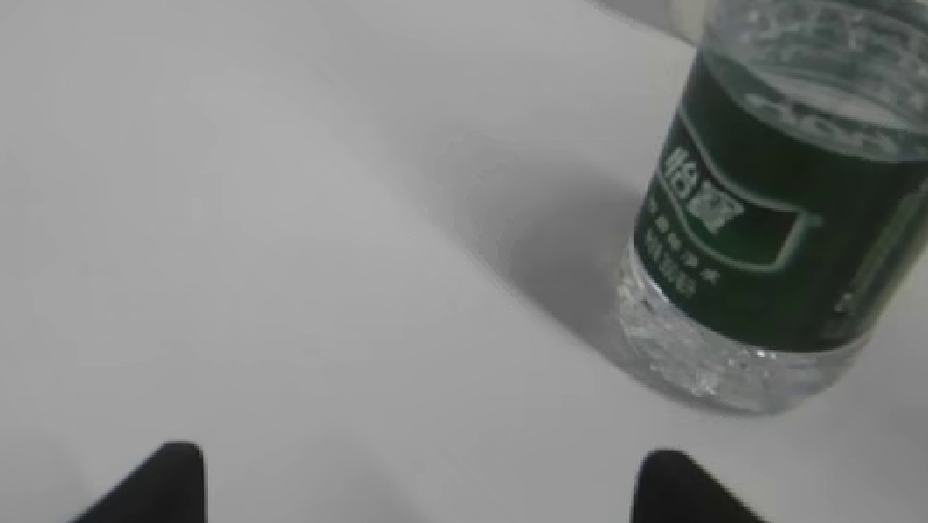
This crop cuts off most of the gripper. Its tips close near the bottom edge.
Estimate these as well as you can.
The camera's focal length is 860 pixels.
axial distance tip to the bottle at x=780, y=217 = 5 centimetres
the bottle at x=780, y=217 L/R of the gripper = right
